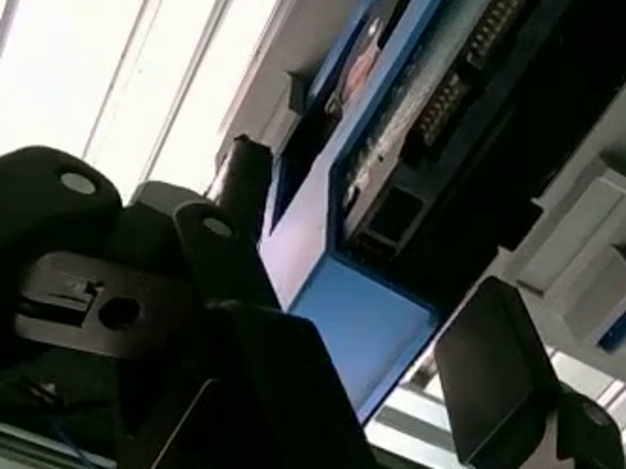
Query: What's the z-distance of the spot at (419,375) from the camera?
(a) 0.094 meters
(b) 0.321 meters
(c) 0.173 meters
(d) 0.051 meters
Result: b
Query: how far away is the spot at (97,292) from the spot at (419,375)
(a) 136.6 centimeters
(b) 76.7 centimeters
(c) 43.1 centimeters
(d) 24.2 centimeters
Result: d
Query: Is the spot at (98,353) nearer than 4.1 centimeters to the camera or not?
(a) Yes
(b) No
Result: b
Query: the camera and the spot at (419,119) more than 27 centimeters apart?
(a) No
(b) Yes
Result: a
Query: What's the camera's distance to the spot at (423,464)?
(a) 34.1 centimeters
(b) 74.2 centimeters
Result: a
